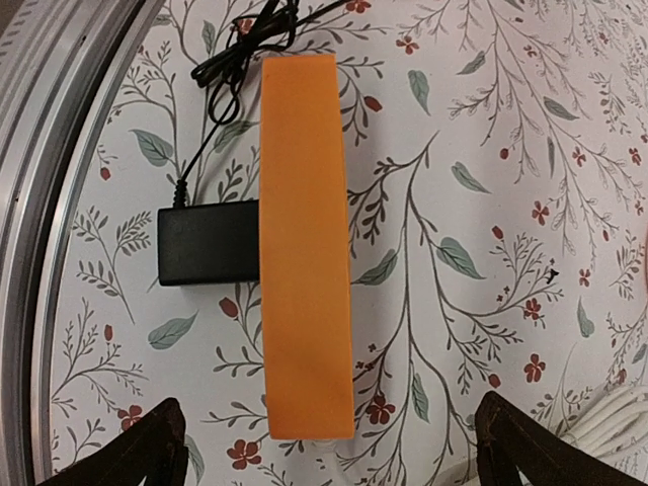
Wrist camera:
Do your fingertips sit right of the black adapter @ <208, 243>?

Yes

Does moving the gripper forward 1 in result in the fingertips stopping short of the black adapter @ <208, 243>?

Yes

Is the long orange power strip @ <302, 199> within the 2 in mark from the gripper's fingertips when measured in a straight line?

No

